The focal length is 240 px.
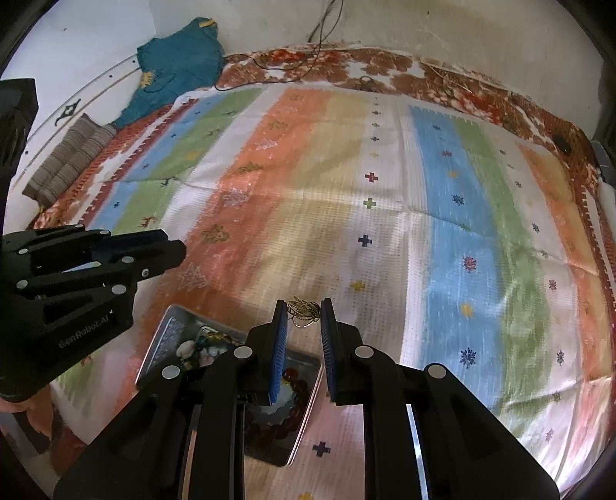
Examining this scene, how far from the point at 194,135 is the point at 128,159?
0.207 metres

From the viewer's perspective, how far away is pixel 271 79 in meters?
0.590

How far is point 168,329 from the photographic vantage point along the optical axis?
6.98 inches

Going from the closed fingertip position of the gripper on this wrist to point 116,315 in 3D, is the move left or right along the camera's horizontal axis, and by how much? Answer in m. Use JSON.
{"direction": "left", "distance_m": 0.073}

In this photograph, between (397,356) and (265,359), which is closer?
(265,359)

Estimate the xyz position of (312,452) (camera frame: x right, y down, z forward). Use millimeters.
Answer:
(4, 180, 156)

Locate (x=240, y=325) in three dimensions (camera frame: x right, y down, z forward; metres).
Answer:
(-0.070, 0.078, 0.234)

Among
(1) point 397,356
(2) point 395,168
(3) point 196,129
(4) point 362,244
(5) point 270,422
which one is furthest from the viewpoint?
(3) point 196,129

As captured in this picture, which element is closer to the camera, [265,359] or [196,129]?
[265,359]

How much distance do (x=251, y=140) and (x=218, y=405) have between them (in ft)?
1.435

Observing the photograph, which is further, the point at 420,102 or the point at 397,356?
the point at 420,102

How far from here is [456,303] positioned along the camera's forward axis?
0.226 metres

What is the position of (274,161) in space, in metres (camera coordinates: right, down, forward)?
(-0.054, -0.146, 0.363)

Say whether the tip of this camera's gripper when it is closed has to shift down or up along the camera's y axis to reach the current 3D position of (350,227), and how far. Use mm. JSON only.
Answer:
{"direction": "up", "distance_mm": 66}

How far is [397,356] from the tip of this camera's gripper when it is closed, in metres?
0.126

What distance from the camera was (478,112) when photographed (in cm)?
47.0

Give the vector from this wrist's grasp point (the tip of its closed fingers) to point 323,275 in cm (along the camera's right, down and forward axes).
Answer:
(1.6, -1.1, 12.8)

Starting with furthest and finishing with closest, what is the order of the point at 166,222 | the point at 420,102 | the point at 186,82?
the point at 186,82 > the point at 420,102 > the point at 166,222

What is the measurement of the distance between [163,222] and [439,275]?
15.14 inches

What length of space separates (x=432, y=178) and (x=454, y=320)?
0.735 ft

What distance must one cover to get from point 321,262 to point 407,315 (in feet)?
0.365

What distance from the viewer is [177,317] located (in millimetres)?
184

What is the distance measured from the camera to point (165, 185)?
352 mm

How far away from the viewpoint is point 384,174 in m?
0.329

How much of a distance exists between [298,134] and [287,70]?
1.385 feet

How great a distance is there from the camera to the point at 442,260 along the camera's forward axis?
0.251 m

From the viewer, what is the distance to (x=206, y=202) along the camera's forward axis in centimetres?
32.7
